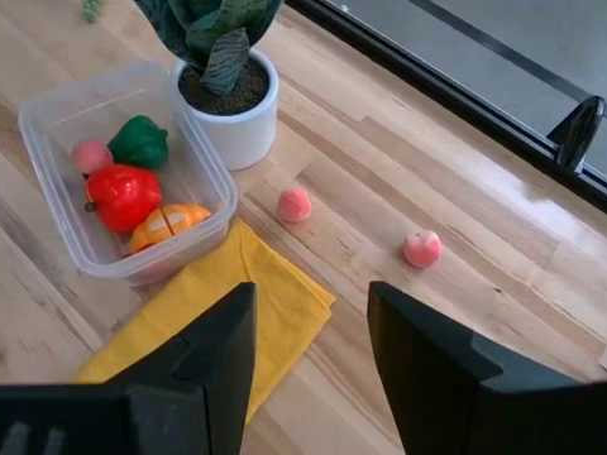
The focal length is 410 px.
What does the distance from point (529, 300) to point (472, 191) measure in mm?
115

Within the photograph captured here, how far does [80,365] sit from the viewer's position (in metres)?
0.313

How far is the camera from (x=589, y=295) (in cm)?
38.6

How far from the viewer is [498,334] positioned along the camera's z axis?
362mm

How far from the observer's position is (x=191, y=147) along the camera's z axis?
348 mm

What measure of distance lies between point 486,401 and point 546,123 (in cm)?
186.3

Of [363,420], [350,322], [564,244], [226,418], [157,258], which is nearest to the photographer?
[226,418]

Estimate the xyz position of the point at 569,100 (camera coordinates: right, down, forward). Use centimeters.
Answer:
(105.9, -50.7, 169.1)

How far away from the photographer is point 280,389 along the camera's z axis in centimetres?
32.2

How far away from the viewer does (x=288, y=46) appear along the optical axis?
48.1 centimetres

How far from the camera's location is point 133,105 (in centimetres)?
36.7

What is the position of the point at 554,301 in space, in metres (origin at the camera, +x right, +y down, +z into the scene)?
(0.225, 0.067, 0.380)

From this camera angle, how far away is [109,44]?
45.6cm

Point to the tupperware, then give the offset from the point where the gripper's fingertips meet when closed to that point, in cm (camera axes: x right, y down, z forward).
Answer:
[44,116], offset (-21.5, -10.9, 21.1)

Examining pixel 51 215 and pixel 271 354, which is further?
pixel 51 215

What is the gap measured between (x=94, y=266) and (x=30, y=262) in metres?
0.128

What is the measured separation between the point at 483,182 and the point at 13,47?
53.5 centimetres

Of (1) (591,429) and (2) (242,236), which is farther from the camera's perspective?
(2) (242,236)
